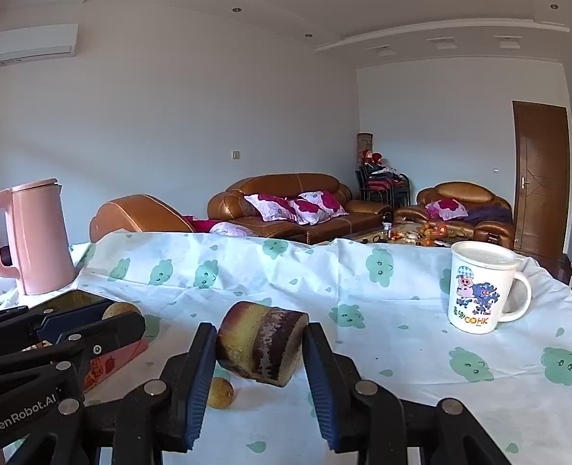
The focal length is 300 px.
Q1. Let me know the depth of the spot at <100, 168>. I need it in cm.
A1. 212.0cm.

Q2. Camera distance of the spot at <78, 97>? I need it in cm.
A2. 186.7cm.

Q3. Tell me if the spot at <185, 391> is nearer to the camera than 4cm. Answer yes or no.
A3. No.

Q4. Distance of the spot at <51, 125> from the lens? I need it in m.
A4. 1.738m.

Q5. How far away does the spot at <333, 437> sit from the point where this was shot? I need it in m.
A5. 0.061m.

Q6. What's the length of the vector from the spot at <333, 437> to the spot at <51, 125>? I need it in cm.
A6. 272.3cm.

